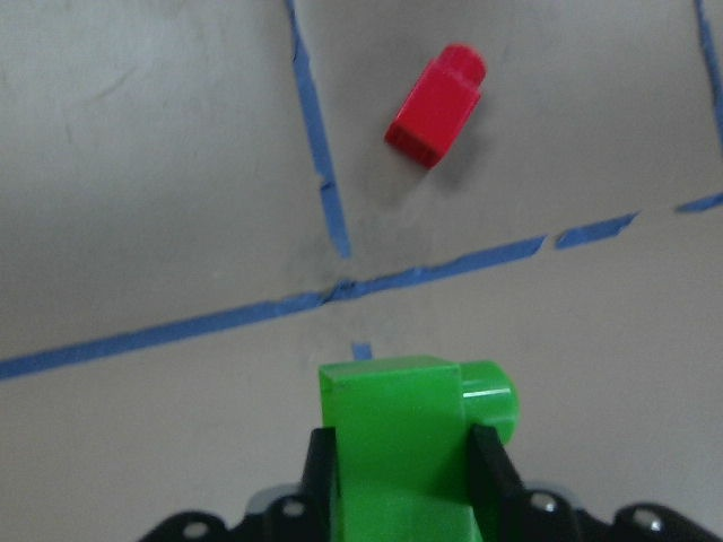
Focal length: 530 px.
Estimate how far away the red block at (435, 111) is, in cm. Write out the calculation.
True size ~ 6.2 cm
Endpoints: (408, 155), (473, 50)
Apparent size = sqrt((473 - 408)**2 + (155 - 50)**2) = 123 px
Distance = focal length * true size / apparent size = 530 * 6.2 / 123 = 26.7 cm
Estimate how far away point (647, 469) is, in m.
0.30
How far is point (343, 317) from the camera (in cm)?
28.4
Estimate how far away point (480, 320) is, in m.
0.29
